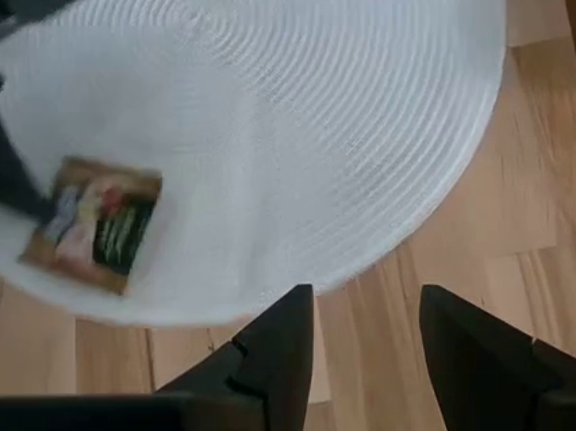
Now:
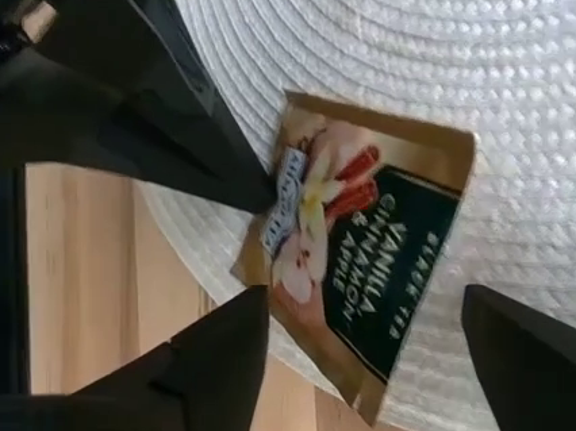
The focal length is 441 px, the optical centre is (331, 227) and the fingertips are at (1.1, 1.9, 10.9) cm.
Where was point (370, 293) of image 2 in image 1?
[119, 241]
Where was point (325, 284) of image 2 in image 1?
[94, 244]
